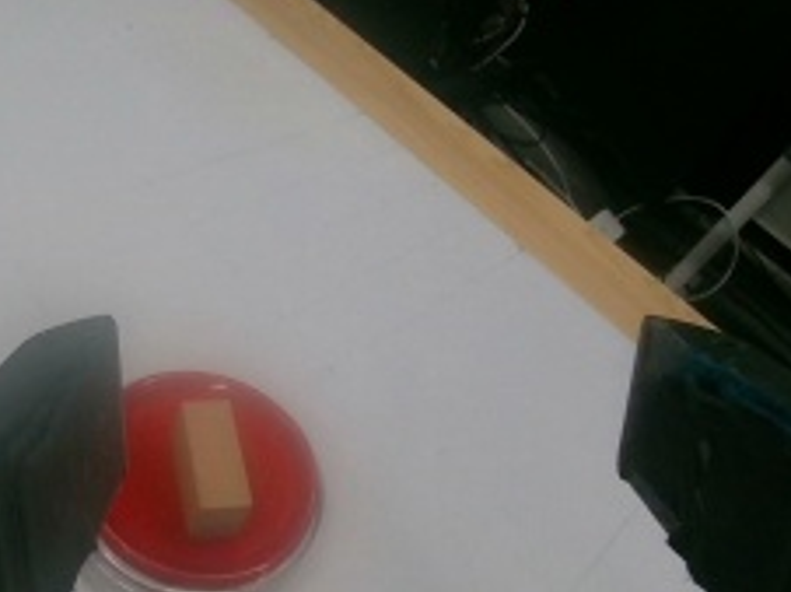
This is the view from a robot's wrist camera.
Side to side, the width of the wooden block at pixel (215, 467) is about 1.6 centimeters.
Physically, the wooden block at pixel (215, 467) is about 3.8 centimeters in length.
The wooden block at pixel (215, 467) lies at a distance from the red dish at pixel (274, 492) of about 3.3 centimeters.
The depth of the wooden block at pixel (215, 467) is 21.4 centimeters.
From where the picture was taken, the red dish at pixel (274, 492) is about 24.0 centimeters away.
